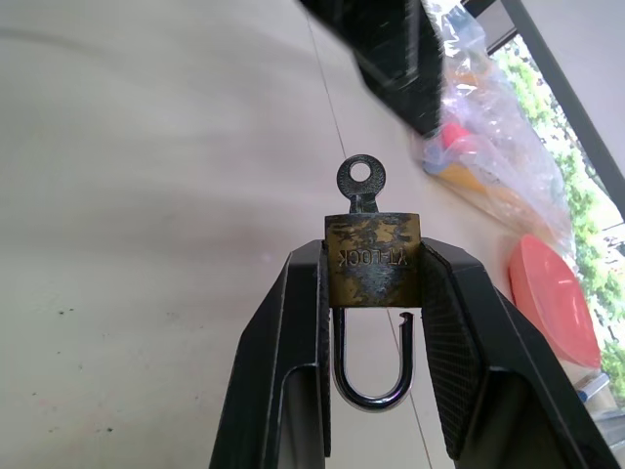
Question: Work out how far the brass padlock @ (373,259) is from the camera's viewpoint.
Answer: 9.3 cm, roughly.

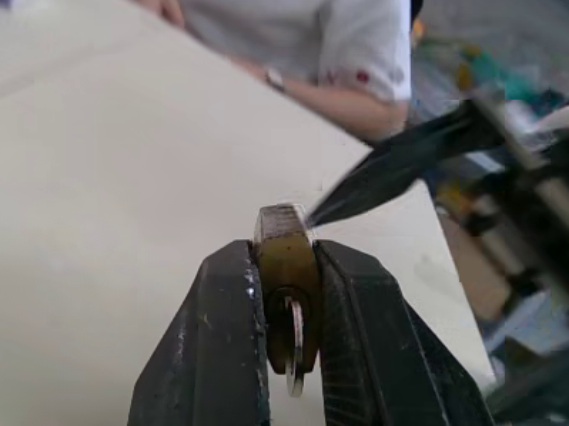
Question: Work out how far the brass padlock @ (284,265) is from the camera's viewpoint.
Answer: 9.3 cm, roughly.

